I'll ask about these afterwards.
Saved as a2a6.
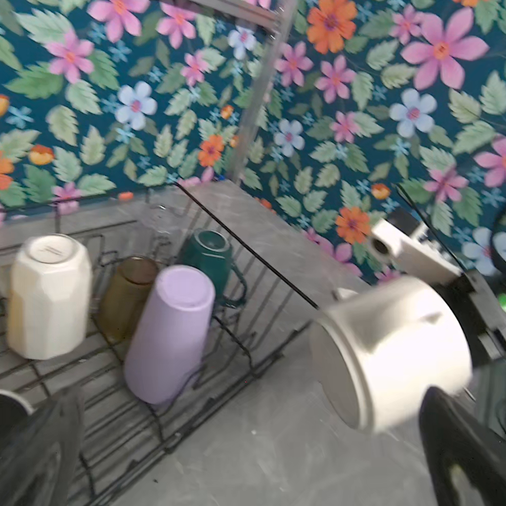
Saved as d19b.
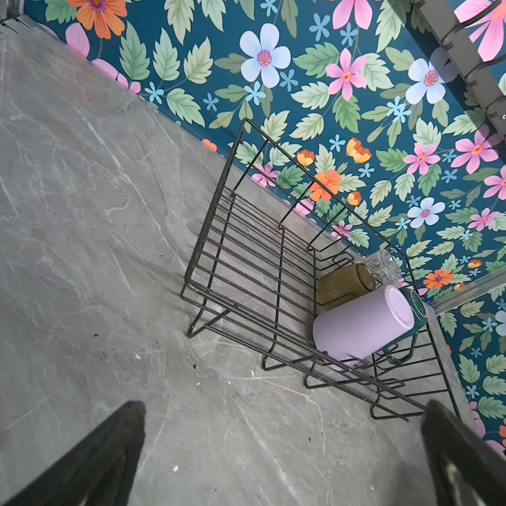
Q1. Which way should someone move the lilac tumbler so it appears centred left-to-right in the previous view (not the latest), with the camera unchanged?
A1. right

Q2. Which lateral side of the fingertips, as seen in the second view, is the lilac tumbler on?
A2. right

